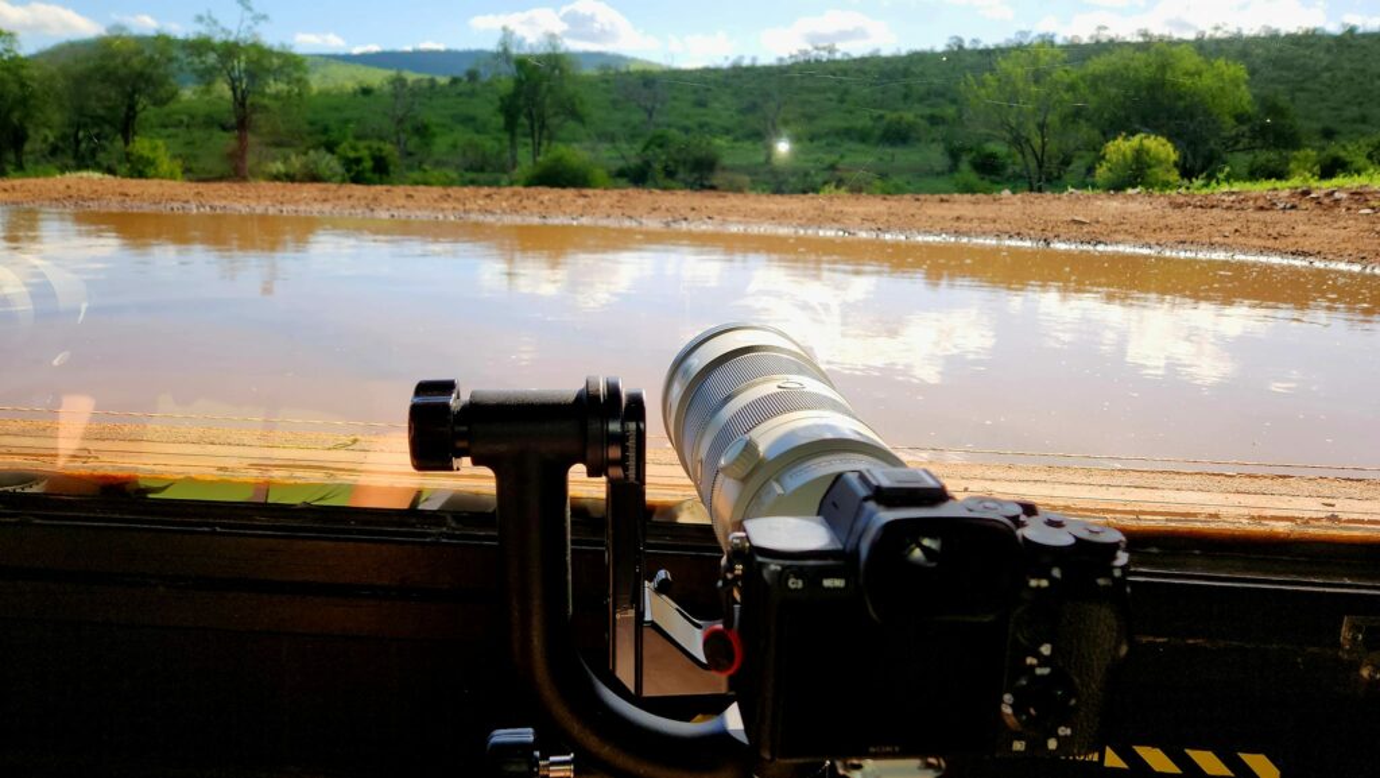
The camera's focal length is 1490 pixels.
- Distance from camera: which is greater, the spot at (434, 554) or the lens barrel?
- the spot at (434, 554)
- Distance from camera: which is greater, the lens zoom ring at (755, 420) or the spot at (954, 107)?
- the spot at (954, 107)
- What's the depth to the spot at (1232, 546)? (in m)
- about 1.19 metres
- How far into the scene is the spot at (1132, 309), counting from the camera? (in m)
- about 1.29 metres
